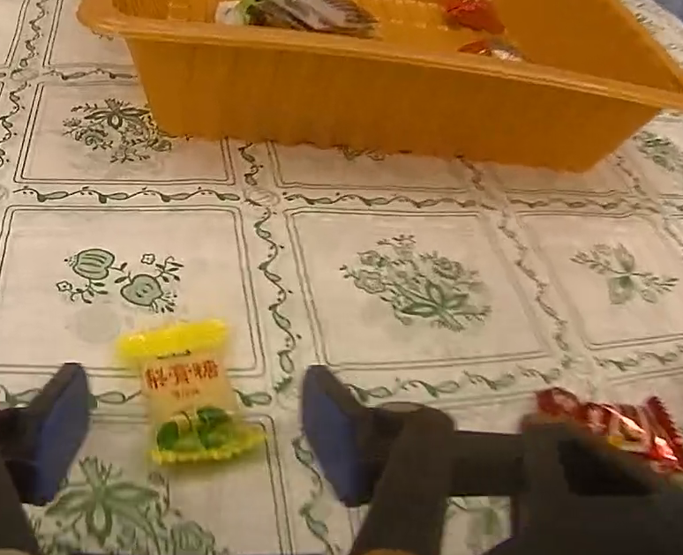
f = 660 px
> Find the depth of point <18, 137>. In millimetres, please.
Approx. 236 mm.
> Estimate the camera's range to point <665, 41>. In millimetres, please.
Approx. 468 mm.
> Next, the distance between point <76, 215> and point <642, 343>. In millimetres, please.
Approx. 216 mm.
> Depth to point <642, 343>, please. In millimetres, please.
Approx. 235 mm.
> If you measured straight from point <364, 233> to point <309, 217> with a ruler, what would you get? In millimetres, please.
Approx. 21 mm.
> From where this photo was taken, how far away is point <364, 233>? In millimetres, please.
Approx. 242 mm.
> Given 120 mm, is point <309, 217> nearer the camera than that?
No.
